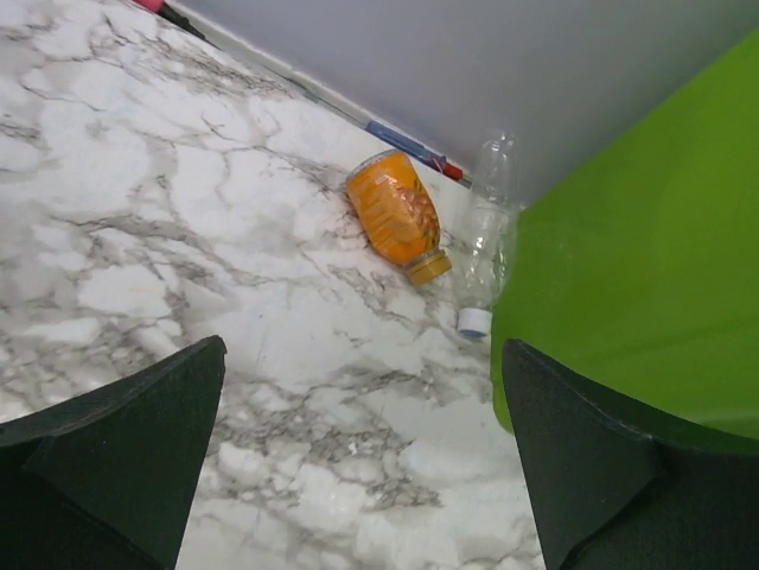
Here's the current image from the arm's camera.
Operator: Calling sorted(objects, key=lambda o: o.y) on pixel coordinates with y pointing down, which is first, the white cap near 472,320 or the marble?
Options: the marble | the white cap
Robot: the marble
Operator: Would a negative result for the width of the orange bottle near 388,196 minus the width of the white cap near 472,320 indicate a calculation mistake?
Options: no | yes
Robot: yes
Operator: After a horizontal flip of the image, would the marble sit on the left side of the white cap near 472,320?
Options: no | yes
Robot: no
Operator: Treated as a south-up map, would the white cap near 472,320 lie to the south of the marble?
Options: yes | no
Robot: no
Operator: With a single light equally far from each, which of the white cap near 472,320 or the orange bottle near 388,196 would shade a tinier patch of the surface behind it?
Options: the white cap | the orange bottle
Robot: the white cap
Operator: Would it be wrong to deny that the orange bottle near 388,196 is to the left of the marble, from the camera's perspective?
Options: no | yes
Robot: no
